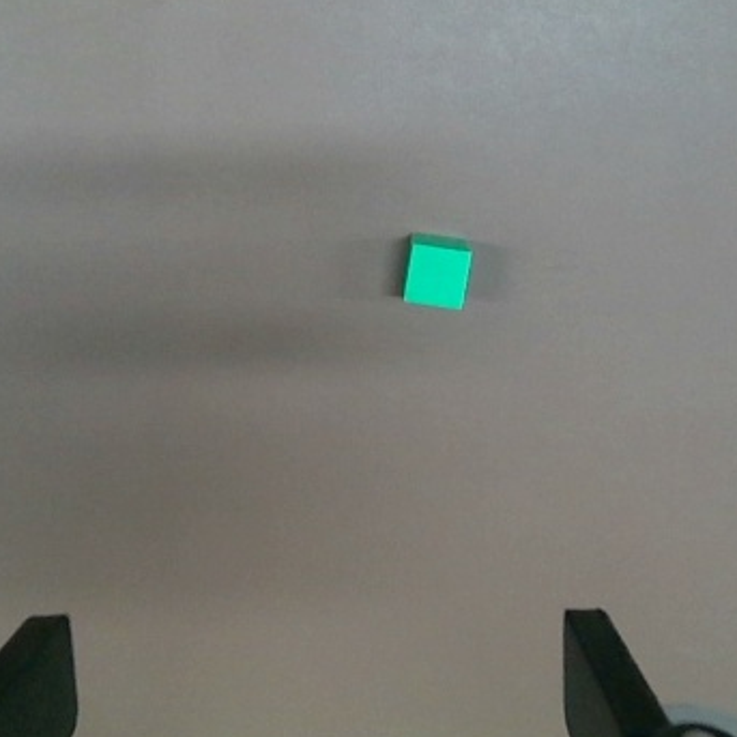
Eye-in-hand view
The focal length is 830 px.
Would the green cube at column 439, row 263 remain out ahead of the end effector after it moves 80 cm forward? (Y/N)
N.

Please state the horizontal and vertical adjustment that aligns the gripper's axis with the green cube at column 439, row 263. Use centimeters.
You'd move 5.2 cm right and 5.6 cm up.

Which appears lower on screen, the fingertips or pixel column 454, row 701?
Pixel column 454, row 701 is lower in the frame.

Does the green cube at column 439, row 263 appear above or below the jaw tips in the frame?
The green cube at column 439, row 263 appears above the jaw tips in the frame.

